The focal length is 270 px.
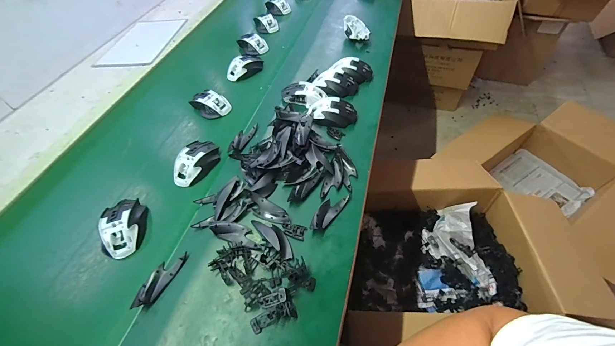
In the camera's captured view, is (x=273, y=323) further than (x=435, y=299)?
No

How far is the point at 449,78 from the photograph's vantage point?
141.0cm

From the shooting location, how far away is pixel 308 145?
58.4 centimetres

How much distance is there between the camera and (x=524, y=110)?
158.2 centimetres

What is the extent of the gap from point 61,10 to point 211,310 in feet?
3.099

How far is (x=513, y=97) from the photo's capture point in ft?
5.423

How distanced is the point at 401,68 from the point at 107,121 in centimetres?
132.8

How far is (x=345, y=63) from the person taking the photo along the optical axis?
0.736 metres

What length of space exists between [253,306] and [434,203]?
2.383 ft

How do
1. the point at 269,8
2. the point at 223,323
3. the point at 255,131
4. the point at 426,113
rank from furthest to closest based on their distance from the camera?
the point at 426,113
the point at 269,8
the point at 255,131
the point at 223,323

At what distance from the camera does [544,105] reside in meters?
1.570

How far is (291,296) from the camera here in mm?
424

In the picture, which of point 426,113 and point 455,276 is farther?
point 426,113

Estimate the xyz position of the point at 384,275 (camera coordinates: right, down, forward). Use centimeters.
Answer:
(23.7, 31.6, 84.4)

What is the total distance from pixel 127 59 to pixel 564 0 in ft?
6.046

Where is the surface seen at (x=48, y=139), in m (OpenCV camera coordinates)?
(-0.618, -0.079, 0.655)

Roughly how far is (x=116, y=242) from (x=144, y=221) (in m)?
0.054

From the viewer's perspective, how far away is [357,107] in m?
0.671

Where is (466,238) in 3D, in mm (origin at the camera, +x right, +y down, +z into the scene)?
(501, 206, 862)

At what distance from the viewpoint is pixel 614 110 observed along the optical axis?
148.5cm

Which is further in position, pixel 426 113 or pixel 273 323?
pixel 426 113

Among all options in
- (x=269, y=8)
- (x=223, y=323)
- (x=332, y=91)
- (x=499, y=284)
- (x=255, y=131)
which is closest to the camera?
(x=223, y=323)

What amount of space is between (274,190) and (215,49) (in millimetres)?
987
